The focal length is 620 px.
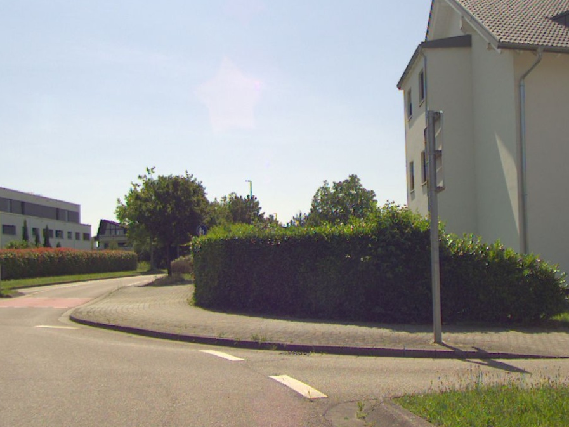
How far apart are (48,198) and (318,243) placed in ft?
230

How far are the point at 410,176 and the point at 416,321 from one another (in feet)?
39.7

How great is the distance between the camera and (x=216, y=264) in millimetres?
17027

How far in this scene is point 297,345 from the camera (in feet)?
35.1

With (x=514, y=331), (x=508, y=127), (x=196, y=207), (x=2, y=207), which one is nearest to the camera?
(x=514, y=331)

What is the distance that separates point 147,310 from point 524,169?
36.1ft

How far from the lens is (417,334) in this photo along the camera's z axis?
11308mm

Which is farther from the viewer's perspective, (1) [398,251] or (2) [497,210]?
(2) [497,210]

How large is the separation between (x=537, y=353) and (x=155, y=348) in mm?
6282

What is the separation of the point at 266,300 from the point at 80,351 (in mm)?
6627

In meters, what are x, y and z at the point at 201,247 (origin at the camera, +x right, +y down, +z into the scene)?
(-2.40, 0.96, 17.93)

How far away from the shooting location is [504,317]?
13.4m

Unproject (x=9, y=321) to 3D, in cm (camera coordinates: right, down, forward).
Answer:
(-693, 262, 1553)

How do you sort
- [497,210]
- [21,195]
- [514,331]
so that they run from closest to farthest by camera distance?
[514,331], [497,210], [21,195]

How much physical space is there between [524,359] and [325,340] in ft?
10.4

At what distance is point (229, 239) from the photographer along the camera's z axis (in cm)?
1651

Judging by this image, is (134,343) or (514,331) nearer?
(134,343)

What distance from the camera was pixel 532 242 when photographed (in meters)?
17.4

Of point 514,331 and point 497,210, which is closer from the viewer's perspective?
point 514,331

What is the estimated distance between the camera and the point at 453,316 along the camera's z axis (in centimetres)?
1356

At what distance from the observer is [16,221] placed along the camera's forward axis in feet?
217

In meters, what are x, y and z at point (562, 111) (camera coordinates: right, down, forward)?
(7.92, -2.78, 18.00)

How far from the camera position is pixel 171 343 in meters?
11.0
